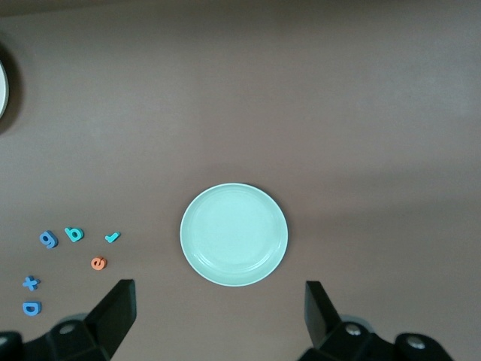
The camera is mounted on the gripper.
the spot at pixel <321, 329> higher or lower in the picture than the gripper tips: lower
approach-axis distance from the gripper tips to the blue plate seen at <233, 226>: 15.2in
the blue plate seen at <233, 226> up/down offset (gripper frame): 2.7in down
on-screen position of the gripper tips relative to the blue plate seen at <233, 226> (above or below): below
